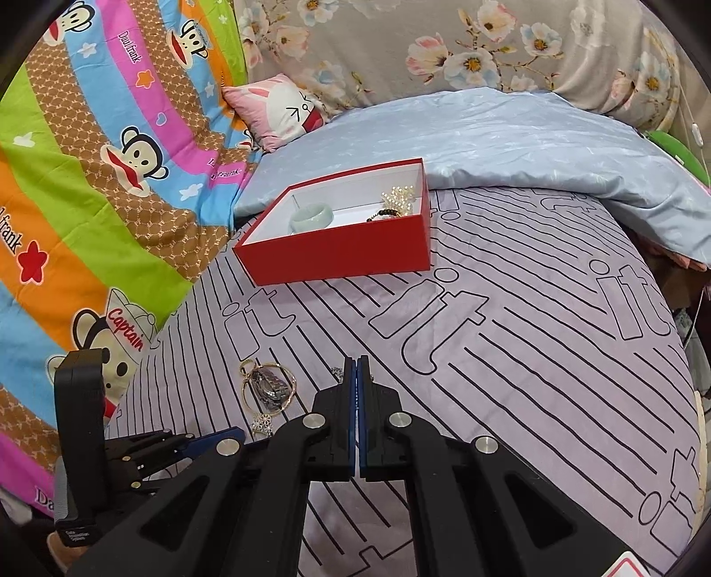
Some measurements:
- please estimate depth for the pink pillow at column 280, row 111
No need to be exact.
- 84 cm
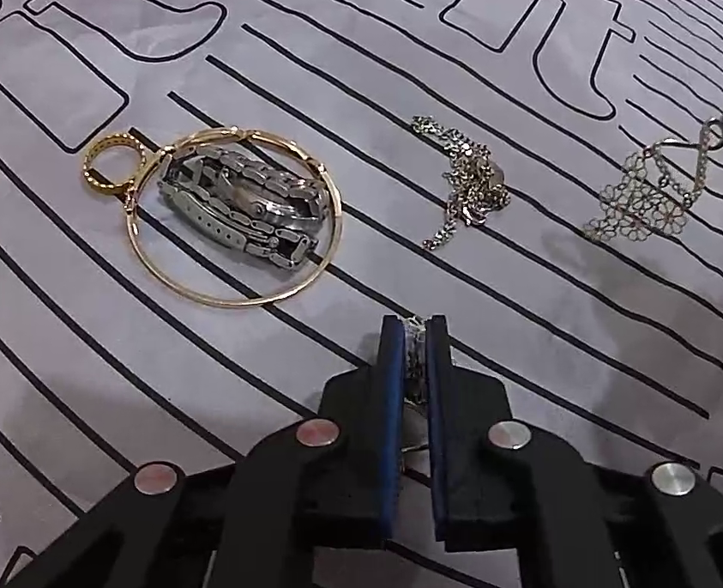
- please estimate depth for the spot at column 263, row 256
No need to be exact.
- 13 cm
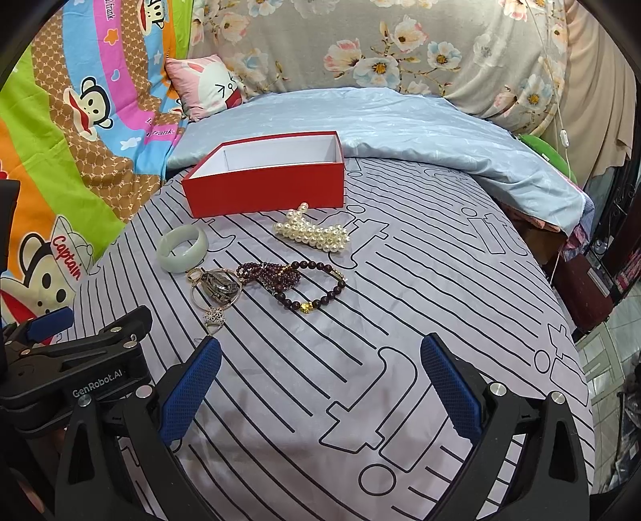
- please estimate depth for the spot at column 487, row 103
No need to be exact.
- 79 cm
